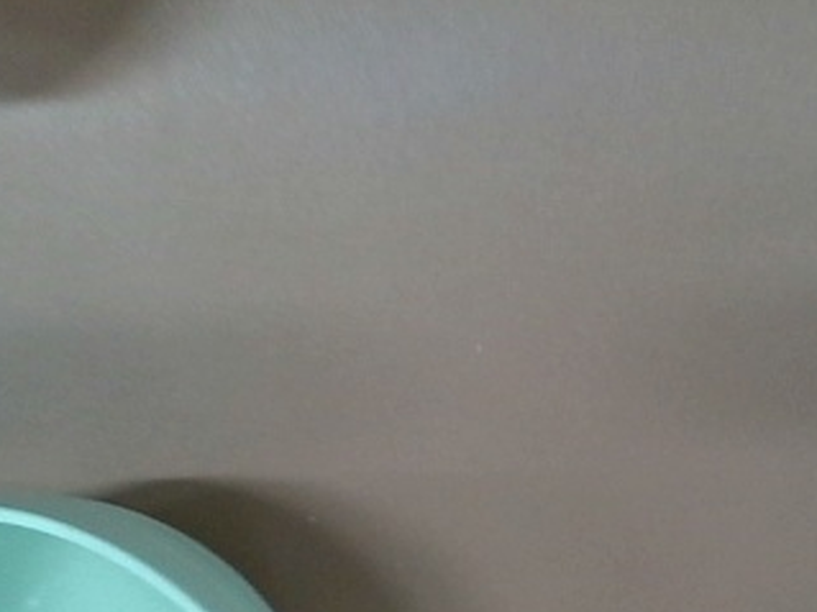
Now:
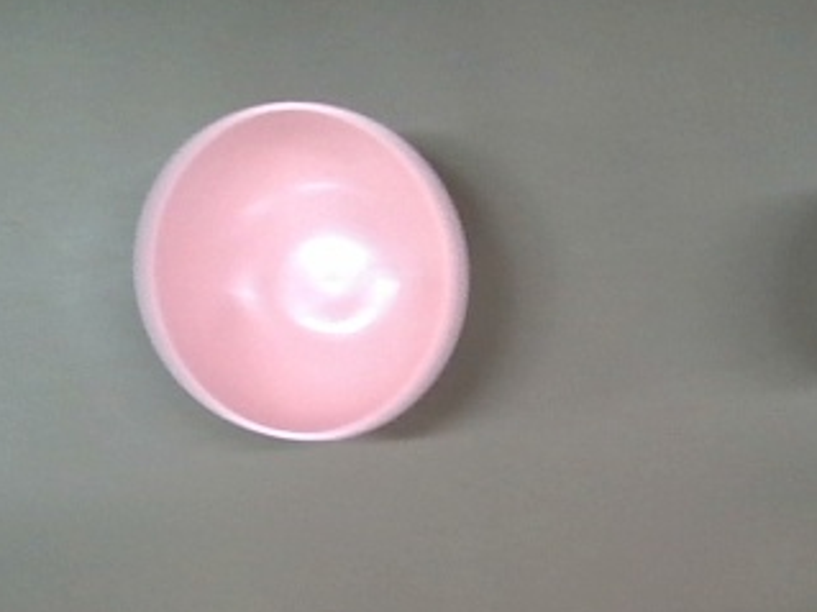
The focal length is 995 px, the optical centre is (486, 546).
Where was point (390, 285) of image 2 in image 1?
out of view
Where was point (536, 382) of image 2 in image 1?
out of view
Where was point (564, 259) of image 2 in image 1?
out of view
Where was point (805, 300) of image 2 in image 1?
out of view
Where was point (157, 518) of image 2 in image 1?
out of view
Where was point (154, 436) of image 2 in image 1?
out of view
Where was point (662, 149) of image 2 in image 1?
out of view
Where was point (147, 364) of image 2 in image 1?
out of view
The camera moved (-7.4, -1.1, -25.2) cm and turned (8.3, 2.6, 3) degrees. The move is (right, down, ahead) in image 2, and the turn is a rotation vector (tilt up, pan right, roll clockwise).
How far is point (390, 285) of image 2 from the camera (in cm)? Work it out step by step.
Same point in image 1: out of view, so can't triangulate
Estimated depth: about 37.5 cm
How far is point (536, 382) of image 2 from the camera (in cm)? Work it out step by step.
Same point in image 1: out of view, so can't triangulate
Estimated depth: about 39.5 cm
